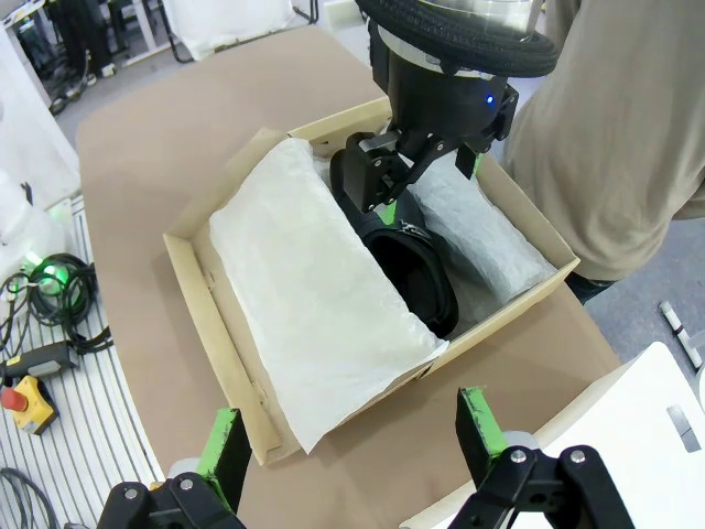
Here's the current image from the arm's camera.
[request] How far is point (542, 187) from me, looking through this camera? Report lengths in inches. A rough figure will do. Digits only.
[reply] 24
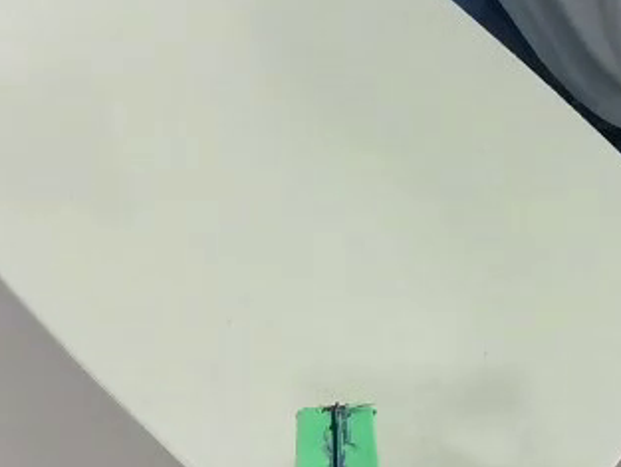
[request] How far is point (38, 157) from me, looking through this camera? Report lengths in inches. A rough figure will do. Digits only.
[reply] 11
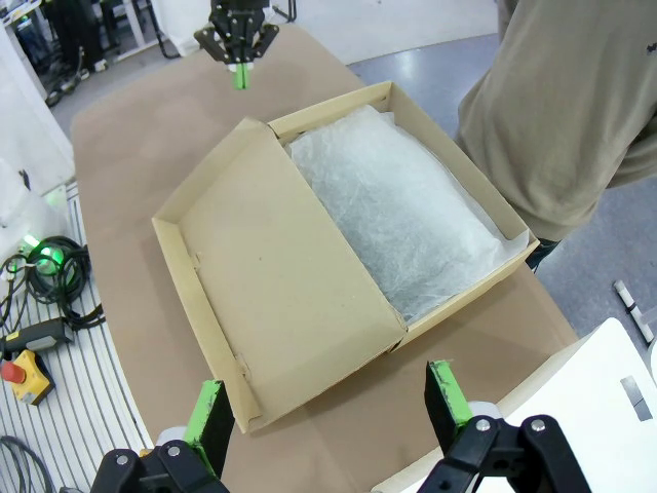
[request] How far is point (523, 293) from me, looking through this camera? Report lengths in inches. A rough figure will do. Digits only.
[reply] 20
